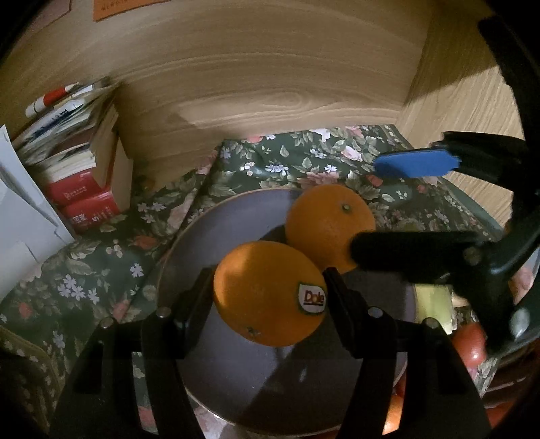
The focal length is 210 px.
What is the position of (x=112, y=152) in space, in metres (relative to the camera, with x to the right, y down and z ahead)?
(-0.167, -0.069, 0.164)

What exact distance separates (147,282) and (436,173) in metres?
0.223

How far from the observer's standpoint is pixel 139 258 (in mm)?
137

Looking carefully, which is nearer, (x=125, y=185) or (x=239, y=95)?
(x=125, y=185)

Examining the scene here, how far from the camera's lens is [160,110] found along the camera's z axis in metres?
0.198

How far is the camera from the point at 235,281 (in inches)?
3.63

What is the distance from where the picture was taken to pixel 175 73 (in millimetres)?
171

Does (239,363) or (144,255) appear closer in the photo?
(239,363)

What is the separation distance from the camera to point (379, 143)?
1.052ft

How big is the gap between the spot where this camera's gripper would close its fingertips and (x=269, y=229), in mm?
48

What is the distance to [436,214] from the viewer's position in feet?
0.730

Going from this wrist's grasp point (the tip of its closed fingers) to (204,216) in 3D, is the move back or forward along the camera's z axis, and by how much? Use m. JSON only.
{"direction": "forward", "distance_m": 0.030}

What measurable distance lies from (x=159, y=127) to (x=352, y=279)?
267 mm

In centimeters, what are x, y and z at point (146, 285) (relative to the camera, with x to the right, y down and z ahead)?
(-9.6, 5.2, 13.5)

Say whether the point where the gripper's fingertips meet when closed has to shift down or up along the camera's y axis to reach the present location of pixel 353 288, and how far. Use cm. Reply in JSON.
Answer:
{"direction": "down", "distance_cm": 2.1}

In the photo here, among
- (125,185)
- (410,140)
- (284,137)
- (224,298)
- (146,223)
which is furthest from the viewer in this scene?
(410,140)

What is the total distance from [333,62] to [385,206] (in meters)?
0.215

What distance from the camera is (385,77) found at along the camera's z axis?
10.55 inches

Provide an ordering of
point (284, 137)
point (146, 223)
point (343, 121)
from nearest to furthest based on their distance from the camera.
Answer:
point (146, 223), point (284, 137), point (343, 121)

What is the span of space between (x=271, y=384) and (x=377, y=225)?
0.576ft

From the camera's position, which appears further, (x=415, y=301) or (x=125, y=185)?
(x=125, y=185)

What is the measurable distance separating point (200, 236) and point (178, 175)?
11.9 centimetres

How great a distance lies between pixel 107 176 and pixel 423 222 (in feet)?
1.164

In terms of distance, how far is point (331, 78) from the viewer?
250 mm

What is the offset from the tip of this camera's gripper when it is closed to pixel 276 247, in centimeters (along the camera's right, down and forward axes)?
(0.4, -2.0, -2.8)

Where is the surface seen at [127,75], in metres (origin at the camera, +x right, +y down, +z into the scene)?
(-0.154, -0.154, 0.144)

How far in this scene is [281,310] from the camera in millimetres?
85
